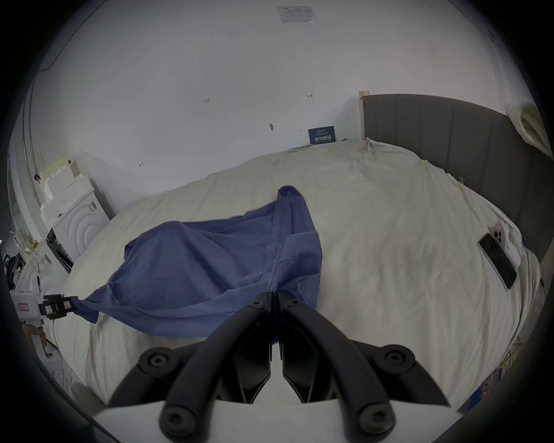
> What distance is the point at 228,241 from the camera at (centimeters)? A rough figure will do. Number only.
34
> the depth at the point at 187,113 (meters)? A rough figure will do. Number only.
0.77
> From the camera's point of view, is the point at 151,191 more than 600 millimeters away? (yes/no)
yes
